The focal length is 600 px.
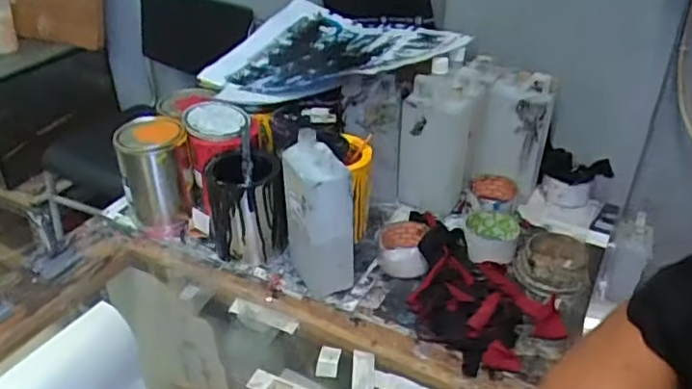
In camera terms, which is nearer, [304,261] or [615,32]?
[304,261]

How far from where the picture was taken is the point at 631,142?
1.210 metres

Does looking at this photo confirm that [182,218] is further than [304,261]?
Yes

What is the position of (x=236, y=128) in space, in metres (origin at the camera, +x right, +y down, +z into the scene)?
(-0.160, -0.096, 0.876)

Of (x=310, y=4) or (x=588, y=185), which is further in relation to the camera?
(x=310, y=4)

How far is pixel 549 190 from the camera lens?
101.1 centimetres

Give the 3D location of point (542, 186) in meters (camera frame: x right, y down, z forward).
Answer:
(0.330, -0.014, 1.012)

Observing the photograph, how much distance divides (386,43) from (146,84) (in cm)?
64.8

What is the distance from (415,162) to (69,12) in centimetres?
99.7

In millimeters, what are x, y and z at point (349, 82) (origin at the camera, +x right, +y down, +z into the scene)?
(5, -174, 931)

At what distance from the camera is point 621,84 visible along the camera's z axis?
1129 millimetres

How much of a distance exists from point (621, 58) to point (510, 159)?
295mm

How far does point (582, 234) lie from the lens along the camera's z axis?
94.9 centimetres

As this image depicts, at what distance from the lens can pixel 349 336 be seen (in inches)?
30.14

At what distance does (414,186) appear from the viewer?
3.474 feet

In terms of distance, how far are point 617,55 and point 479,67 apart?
0.924 ft

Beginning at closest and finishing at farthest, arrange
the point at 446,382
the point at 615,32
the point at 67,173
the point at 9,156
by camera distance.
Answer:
the point at 446,382, the point at 615,32, the point at 67,173, the point at 9,156

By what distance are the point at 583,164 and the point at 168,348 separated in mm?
771

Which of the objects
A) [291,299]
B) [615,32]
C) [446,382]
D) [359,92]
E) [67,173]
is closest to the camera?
[446,382]

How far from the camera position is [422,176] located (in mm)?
1039

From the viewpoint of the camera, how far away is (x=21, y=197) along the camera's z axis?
141.1 centimetres

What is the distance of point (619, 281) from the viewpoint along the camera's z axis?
3.106 ft

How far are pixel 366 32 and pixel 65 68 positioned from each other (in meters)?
0.661
